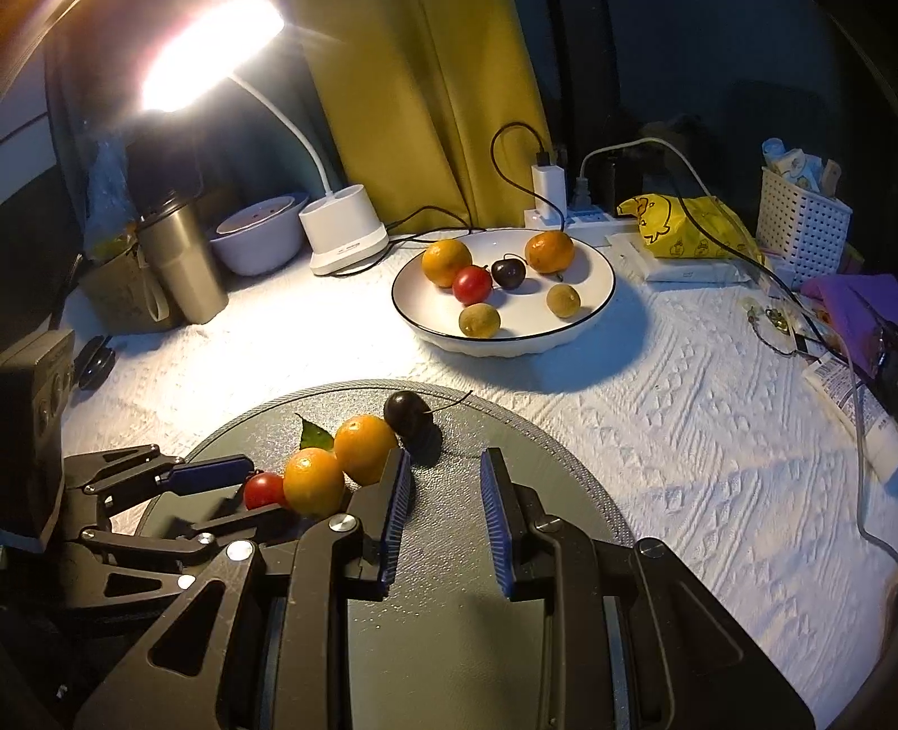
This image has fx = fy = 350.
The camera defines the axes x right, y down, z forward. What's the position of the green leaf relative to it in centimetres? (-8.1, 4.3, 20.0)
